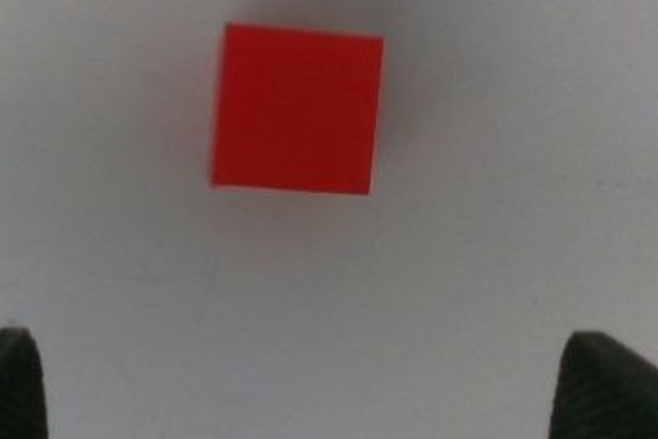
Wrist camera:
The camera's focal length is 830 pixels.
[request] Project the fingertip-to-red cube vector onto the approach axis: how long is it (cm)? Just the number.
[reply] 14.2
